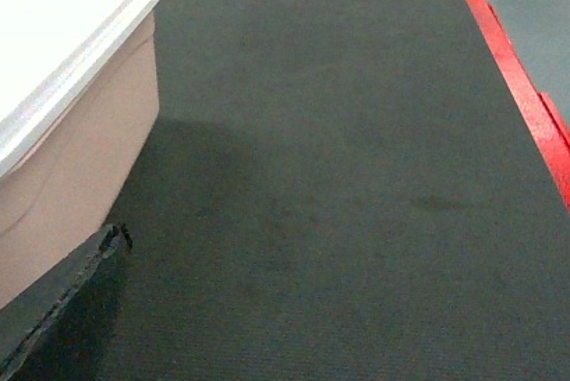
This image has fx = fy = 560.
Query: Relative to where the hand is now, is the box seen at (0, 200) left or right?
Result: That's left.
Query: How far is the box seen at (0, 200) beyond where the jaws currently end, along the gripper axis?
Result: About 12.4 centimeters.
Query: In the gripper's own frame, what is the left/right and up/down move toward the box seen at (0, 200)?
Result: It's 15.0 centimeters left and 9.2 centimeters down in the gripper's frame.
